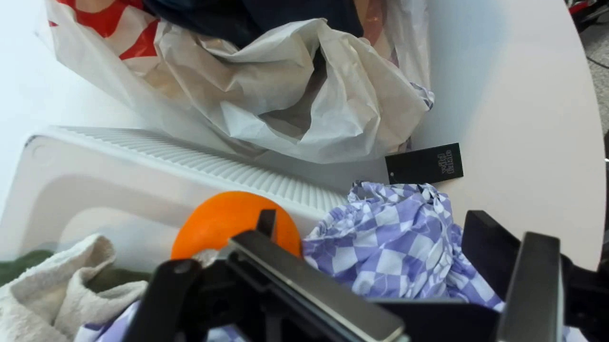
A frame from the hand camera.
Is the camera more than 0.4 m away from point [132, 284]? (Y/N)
N.
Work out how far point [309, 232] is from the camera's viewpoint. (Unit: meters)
0.235 m.
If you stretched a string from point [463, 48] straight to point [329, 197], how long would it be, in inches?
9.4 in.
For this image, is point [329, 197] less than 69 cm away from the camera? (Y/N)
Y.
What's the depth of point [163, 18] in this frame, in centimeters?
28.0 cm.
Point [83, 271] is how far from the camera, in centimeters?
20.1 cm.
